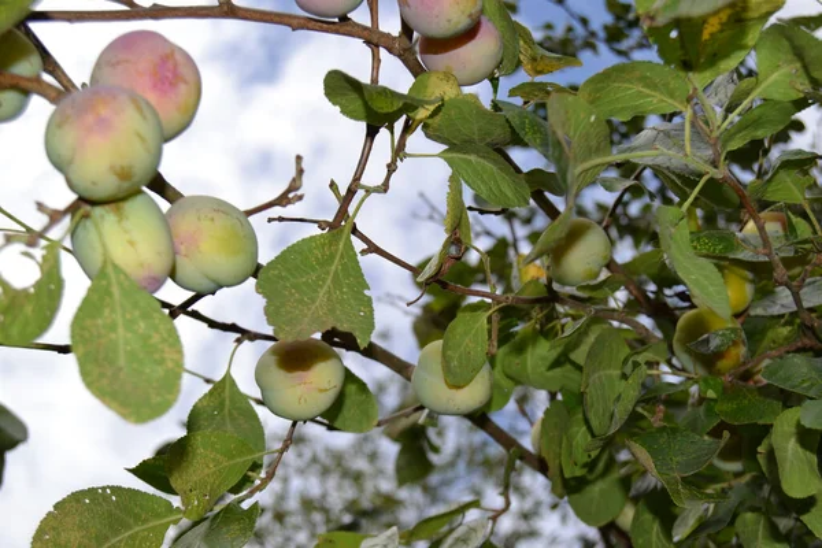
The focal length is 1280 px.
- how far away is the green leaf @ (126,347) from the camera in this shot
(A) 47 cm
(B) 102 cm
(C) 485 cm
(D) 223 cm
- (A) 47 cm
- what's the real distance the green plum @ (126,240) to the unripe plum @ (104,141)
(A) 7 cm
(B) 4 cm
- (B) 4 cm
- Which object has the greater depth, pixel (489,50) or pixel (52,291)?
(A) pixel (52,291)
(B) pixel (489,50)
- (B) pixel (489,50)
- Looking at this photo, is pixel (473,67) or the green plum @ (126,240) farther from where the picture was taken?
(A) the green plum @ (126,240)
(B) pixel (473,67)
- (B) pixel (473,67)
